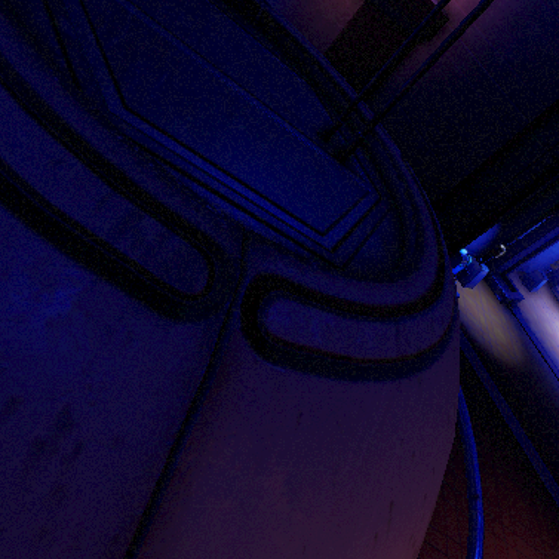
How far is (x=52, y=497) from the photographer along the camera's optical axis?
145cm

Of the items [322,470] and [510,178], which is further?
[510,178]

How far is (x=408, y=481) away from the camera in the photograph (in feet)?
8.19

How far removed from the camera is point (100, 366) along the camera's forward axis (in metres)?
1.53

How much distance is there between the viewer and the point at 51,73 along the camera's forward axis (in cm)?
184

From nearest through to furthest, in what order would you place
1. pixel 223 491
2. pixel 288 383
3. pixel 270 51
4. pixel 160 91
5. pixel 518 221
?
pixel 223 491, pixel 288 383, pixel 160 91, pixel 270 51, pixel 518 221

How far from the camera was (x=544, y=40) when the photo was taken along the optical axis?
13367 mm

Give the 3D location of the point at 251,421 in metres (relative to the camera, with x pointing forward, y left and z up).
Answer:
(1.77, 0.11, -0.55)

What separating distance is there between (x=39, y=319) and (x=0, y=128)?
2.06 ft

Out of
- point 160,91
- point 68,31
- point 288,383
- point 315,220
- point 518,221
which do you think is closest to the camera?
point 288,383

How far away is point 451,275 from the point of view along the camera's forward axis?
3559 millimetres

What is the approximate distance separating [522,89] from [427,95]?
2.93 m

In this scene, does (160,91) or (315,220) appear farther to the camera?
(315,220)

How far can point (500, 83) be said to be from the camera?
556 inches

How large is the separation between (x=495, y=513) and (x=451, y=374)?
10.6m

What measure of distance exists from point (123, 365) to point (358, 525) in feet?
4.58

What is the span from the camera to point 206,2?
3.88m

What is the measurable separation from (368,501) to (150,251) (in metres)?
1.57

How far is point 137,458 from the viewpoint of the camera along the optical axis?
61.4 inches

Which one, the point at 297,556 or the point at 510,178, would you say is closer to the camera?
the point at 297,556

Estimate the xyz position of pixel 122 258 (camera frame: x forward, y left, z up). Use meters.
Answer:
(1.62, 0.52, 0.06)

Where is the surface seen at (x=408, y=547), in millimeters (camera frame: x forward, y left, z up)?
(2787, -800, -1669)

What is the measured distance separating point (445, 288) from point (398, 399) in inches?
43.3
